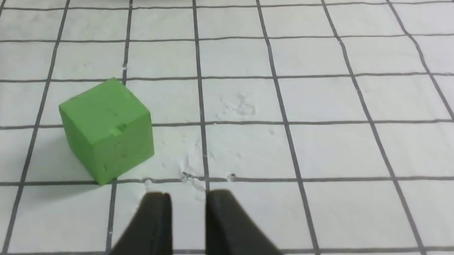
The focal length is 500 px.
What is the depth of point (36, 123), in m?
0.30
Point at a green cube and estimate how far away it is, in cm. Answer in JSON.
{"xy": [104, 115], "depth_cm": 24.8}
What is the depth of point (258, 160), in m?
0.27
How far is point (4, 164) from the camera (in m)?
0.27
